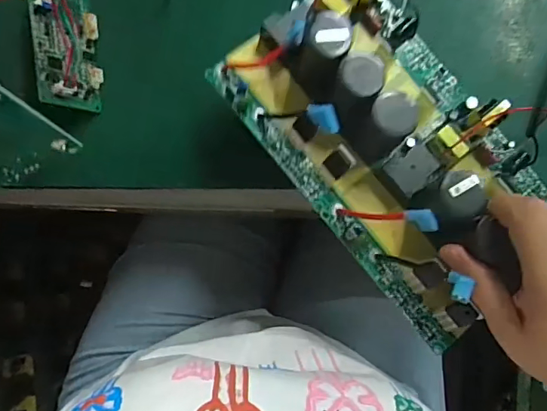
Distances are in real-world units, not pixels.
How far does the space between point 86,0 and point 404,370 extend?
0.453 meters

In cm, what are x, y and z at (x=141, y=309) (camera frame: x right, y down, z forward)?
(-13.5, 10.8, 52.0)

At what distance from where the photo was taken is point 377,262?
0.322m

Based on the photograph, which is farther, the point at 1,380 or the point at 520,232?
the point at 1,380

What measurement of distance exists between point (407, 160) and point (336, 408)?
0.157 meters

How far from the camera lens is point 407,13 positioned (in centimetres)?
34.2

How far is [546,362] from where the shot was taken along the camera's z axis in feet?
0.865

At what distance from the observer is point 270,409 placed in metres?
0.260

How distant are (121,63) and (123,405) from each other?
258 millimetres

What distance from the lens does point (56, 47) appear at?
0.374m

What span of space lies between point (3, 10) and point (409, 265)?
355mm

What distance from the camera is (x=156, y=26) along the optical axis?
1.305 ft

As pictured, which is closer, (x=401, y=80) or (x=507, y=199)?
(x=507, y=199)

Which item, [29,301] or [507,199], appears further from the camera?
[29,301]

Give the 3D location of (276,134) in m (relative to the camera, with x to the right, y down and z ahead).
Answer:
(0.003, -0.048, 0.332)

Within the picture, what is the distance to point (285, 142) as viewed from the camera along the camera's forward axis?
33.1cm

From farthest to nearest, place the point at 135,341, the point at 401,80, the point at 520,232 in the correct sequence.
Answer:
1. the point at 135,341
2. the point at 401,80
3. the point at 520,232

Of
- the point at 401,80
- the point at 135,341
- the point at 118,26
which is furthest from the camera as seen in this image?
the point at 135,341

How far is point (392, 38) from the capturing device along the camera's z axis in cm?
34.5

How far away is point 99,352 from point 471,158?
1.356ft

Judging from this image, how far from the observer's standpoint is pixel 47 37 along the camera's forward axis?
37.0 centimetres

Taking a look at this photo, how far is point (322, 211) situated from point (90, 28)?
235 mm

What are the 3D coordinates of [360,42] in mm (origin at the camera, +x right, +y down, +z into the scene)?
(63, -116, 349)
